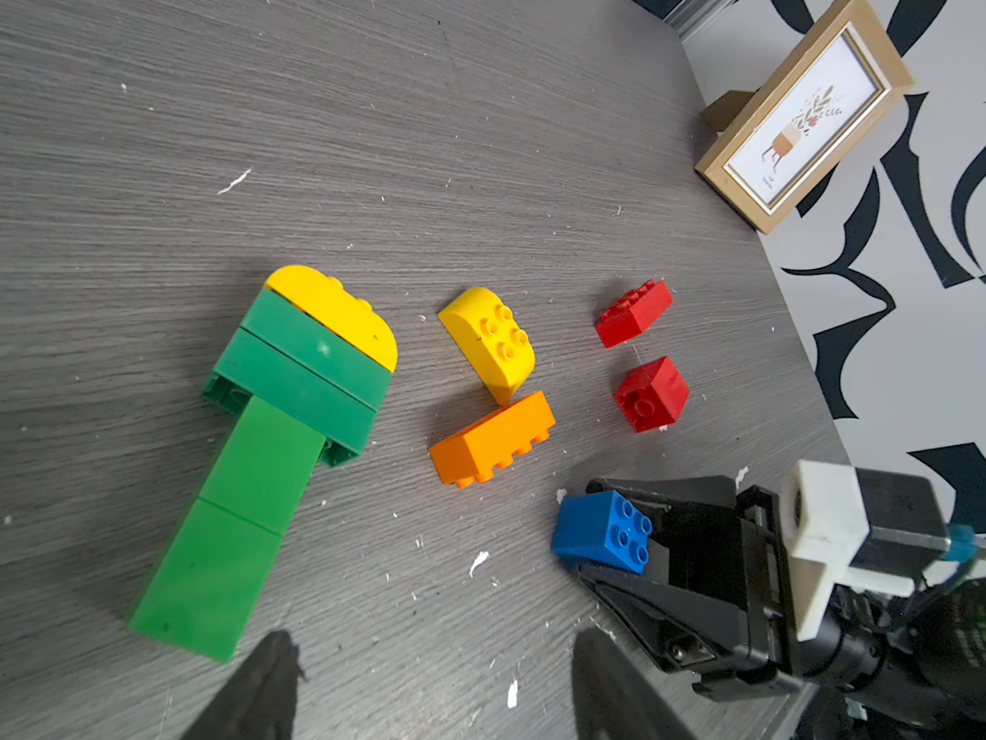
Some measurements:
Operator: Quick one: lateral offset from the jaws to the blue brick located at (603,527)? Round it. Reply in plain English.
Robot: Just about 4 inches to the right.
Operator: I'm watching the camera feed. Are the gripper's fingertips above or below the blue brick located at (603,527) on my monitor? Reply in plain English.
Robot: The gripper's fingertips appear below the blue brick located at (603,527) in the 2D image.
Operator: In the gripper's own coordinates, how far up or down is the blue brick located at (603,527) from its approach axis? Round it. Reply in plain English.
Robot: The TCP, moving up or down in the gripper frame to center on the blue brick located at (603,527), needs to go 4 inches down.
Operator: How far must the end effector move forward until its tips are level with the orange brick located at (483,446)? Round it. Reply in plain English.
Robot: Looks like 5 inches.
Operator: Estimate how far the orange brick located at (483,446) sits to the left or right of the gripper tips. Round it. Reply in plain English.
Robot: 1 inch to the right to line up with the orange brick located at (483,446).
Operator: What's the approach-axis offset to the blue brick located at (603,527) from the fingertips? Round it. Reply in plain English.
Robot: Approx. 5 inches.
